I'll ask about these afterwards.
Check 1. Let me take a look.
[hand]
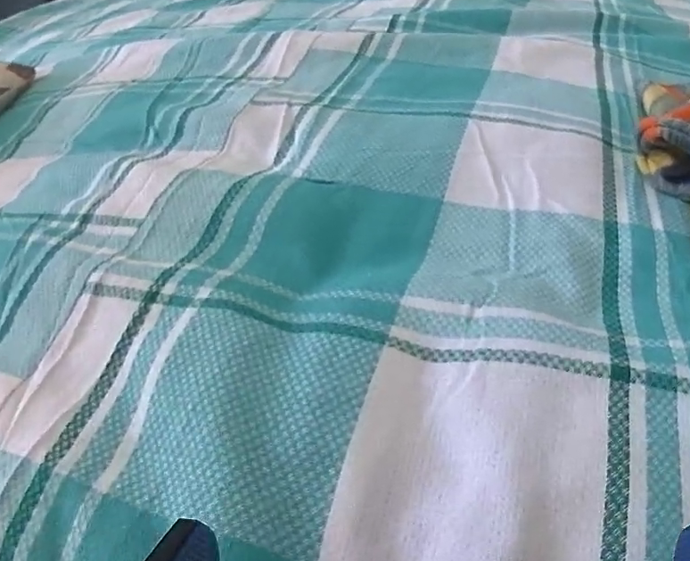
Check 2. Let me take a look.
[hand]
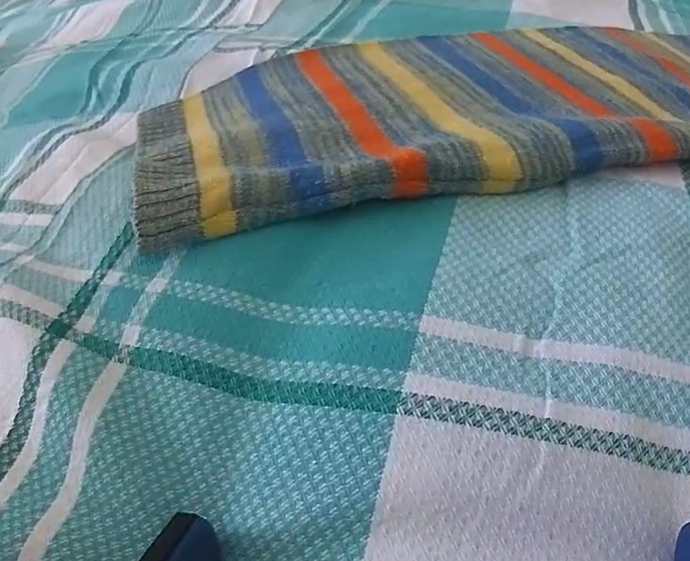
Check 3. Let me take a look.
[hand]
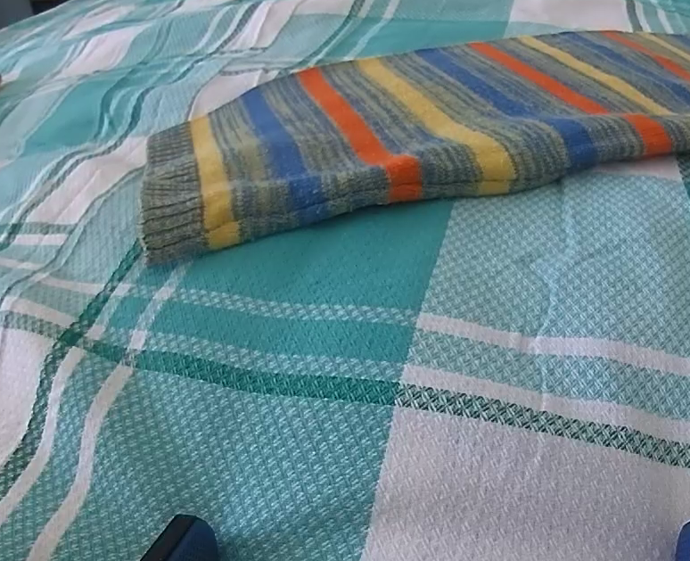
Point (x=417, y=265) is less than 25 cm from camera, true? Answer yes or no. Yes
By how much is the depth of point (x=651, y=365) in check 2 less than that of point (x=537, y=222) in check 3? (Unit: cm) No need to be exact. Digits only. 4
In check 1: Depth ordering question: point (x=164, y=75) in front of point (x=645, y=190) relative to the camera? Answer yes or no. No
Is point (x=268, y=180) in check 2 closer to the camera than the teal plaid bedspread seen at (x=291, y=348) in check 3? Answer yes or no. No
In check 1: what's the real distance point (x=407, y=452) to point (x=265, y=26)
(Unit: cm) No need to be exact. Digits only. 47
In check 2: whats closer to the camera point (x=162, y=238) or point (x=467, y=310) point (x=467, y=310)
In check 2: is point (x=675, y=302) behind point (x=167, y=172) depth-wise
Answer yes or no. No
